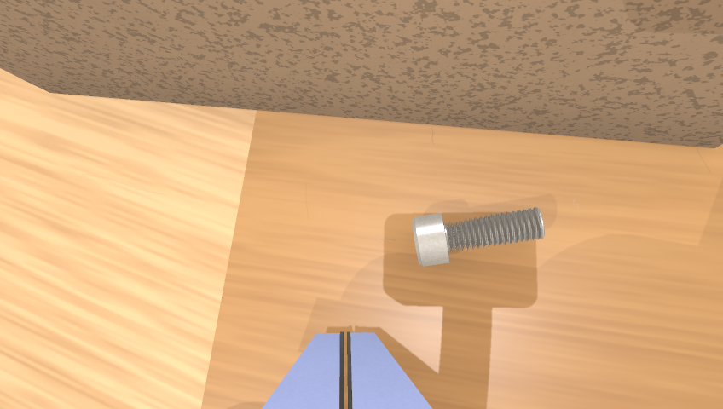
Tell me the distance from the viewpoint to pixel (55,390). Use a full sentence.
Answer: From where the picture was taken, pixel (55,390) is about 0.167 meters away.
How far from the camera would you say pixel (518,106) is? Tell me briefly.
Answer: From the lens, pixel (518,106) is about 0.134 meters away.
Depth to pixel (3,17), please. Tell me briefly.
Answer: The camera depth at pixel (3,17) is 0.126 meters.
